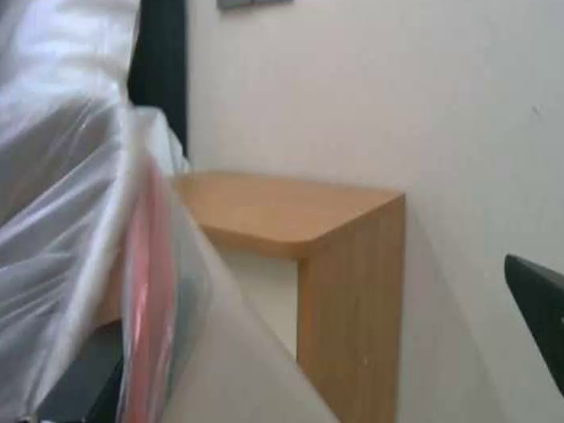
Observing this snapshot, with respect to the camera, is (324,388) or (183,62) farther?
(183,62)

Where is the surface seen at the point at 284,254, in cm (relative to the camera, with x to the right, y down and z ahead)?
(0.3, 2.9, 34.4)

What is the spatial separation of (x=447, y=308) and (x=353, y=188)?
20.8 centimetres

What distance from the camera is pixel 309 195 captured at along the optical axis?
57.1 centimetres

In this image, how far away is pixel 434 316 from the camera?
606 millimetres

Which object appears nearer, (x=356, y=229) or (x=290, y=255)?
(x=290, y=255)

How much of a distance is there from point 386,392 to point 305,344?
0.984 ft

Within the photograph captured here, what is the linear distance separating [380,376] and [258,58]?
0.476m

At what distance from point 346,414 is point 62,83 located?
58.4 centimetres

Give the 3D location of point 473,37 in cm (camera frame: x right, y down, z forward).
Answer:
(27.2, -18.6, 53.9)

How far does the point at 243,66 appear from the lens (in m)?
0.764

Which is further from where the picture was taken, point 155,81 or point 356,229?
point 155,81

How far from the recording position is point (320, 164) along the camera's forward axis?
69.3 cm

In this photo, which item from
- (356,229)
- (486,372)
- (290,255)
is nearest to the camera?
(290,255)

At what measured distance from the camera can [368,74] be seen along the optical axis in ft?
2.066

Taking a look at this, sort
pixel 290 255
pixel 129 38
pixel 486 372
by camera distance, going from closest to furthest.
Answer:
pixel 290 255 < pixel 486 372 < pixel 129 38

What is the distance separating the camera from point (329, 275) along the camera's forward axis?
38.6cm

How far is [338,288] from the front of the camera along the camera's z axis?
0.409m

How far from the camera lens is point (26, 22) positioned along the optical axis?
2.238 ft

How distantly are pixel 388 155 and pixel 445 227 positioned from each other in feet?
0.406

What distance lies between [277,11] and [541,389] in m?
0.632

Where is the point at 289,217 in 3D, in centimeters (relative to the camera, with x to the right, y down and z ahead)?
(1.0, 0.5, 43.6)

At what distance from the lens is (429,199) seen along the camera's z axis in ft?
1.946
